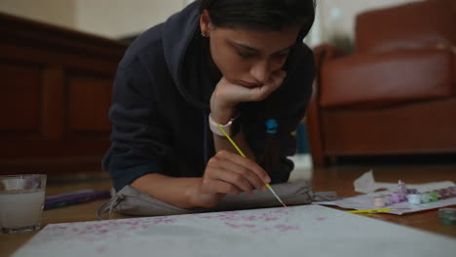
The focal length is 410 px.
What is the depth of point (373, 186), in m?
1.159
